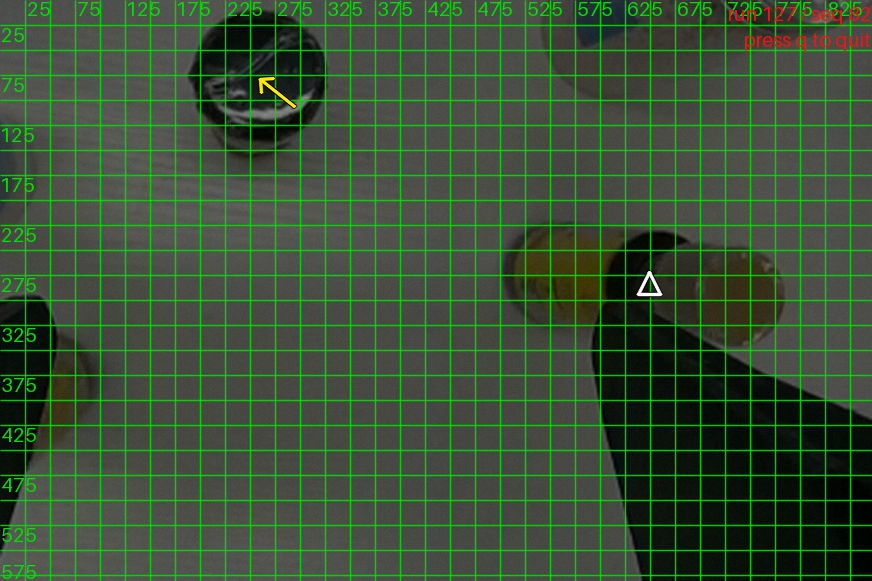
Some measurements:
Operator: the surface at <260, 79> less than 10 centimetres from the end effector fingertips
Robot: No.
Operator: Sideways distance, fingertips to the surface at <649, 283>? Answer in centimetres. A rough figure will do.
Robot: 9 to the right
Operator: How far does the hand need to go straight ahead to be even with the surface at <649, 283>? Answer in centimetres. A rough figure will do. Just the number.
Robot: 8
